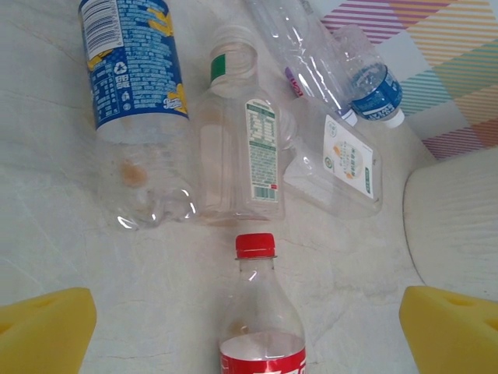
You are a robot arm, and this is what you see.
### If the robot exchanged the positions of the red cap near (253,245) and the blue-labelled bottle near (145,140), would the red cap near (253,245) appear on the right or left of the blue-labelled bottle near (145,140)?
left

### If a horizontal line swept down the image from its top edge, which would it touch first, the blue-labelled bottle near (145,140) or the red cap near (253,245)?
the blue-labelled bottle

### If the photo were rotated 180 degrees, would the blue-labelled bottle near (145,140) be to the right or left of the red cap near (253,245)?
right

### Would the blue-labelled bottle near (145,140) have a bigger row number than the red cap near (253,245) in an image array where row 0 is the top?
no

